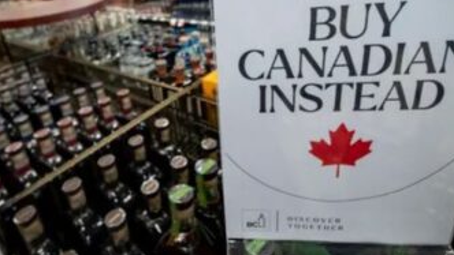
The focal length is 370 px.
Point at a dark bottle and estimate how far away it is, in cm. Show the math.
Pixel: (209, 202)
Edges: (204, 158), (218, 248)
Span in the image = √((218 - 204)² + (248 - 158)²) = 91 px
Actual span ≈ 18.2 cm
Depth = focal length × actual span / span in the image = 370 × 18.2 / 91 = 74.0 cm
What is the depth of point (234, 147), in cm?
47.9
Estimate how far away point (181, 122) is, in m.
1.015
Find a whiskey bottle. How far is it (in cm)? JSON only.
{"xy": [36, 242], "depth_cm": 69.7}
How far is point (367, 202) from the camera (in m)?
0.494
